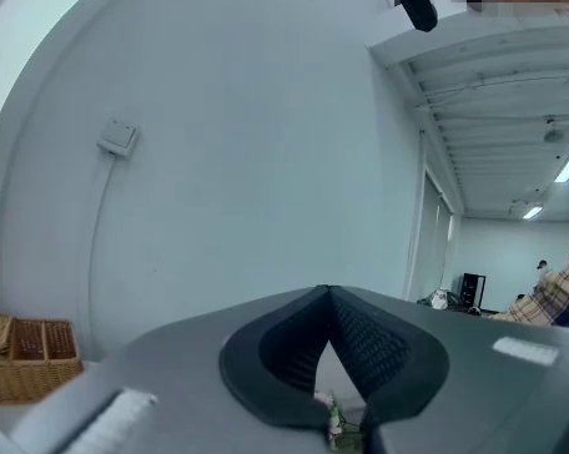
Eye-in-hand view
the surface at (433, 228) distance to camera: 2482 mm
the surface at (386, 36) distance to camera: 717 mm
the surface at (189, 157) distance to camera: 487 mm
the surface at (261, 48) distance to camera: 518 mm
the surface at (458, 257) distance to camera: 3428 mm
